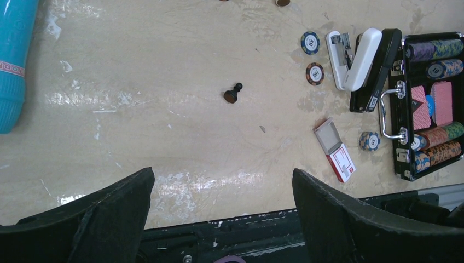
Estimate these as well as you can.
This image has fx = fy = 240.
**Question:** Tell me whether the blue cylinder at (16,29) is left or right of the end effector. Answer in JSON.
**Answer:** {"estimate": "left"}

**Question:** How far in the gripper's pointing direction does the blue cylinder at (16,29) lie beyond the fingertips, in cm? Answer in JSON.
**Answer:** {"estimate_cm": 15.4}

**Question:** Give the distance from the end effector fingertips to the black pawn at (231,93). Give it in cm. Answer in JSON.
**Answer:** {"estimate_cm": 21.0}

**Question:** Do you know how far the fingertips are from the stapler at (340,52), in cm? Answer in JSON.
**Answer:** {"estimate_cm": 37.5}

